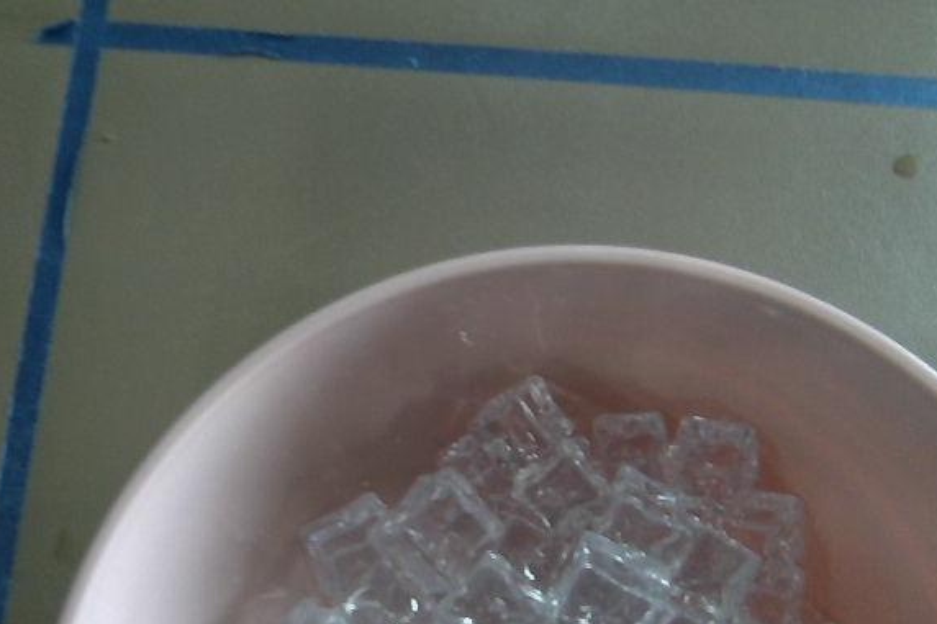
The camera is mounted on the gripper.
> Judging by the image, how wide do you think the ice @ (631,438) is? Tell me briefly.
13 mm, roughly.
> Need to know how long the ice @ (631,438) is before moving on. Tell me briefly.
About 19 mm, I think.
